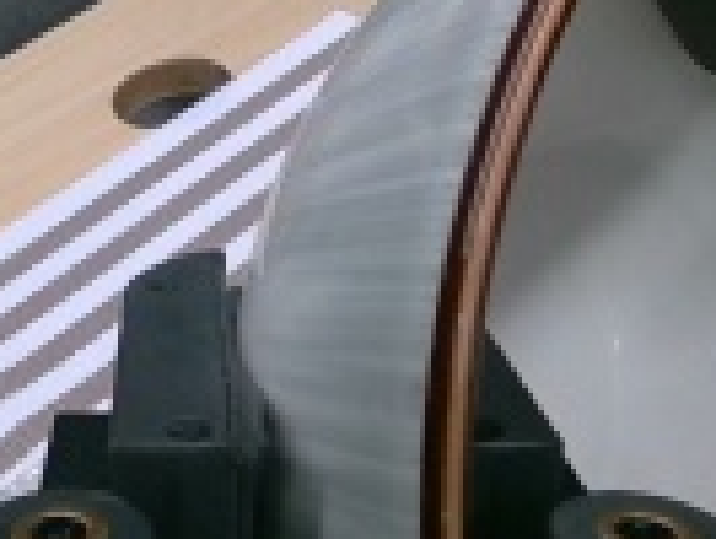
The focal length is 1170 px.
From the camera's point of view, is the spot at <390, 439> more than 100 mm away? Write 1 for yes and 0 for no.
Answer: 0
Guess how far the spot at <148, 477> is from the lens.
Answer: ~74 mm
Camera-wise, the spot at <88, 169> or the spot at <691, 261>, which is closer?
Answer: the spot at <691, 261>
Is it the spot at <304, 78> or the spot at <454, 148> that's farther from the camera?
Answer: the spot at <304, 78>
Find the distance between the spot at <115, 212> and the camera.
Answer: ~414 mm
